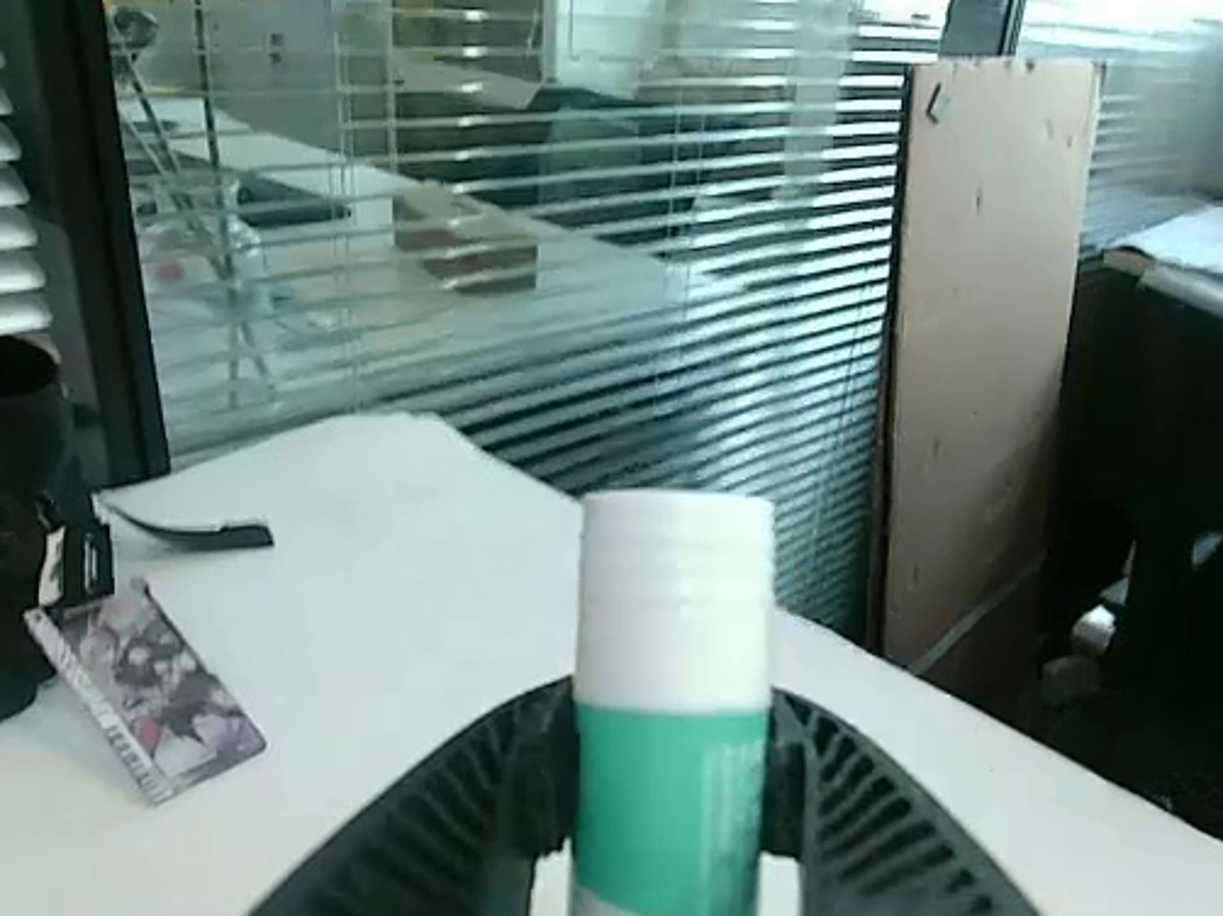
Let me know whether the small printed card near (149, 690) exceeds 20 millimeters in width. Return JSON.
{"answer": true}
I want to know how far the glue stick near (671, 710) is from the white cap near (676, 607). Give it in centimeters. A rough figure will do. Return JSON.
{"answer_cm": 1}
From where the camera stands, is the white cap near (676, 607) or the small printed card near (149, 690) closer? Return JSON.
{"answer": "white cap"}
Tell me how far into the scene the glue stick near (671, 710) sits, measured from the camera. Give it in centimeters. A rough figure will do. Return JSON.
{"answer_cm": 12}
